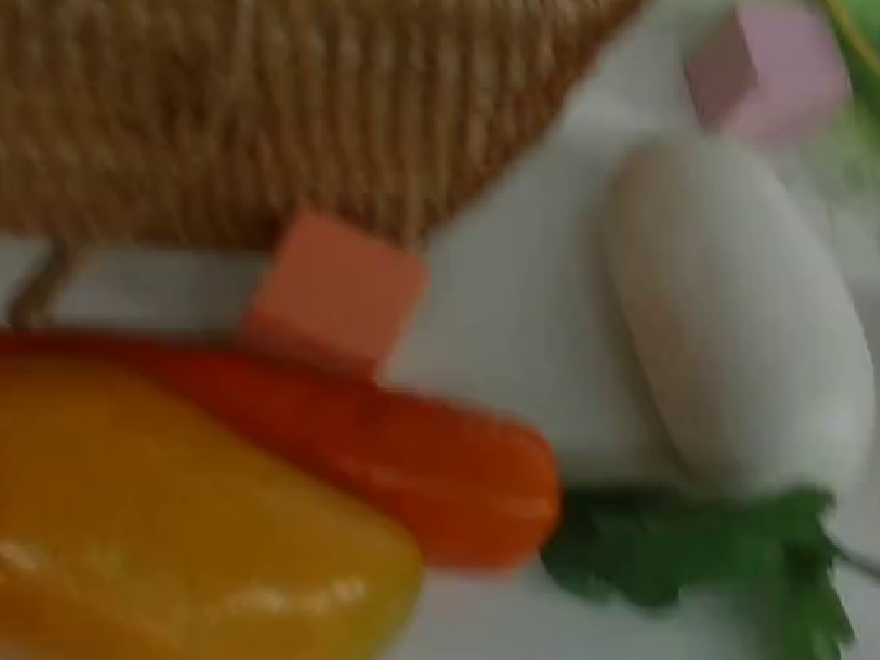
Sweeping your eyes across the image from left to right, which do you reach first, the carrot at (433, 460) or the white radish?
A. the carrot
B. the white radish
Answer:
A. the carrot
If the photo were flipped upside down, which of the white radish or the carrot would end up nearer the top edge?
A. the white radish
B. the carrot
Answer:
B. the carrot
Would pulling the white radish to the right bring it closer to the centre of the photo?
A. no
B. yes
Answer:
A. no
